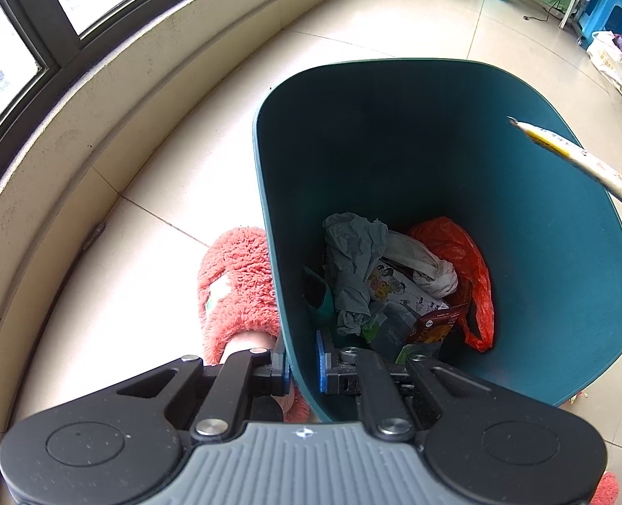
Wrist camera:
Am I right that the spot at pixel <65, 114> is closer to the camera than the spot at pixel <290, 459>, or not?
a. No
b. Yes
a. No

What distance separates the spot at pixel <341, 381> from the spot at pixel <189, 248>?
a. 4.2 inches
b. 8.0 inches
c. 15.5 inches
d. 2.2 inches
c. 15.5 inches

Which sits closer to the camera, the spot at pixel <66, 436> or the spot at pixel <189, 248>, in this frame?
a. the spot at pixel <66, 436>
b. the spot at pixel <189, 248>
a. the spot at pixel <66, 436>

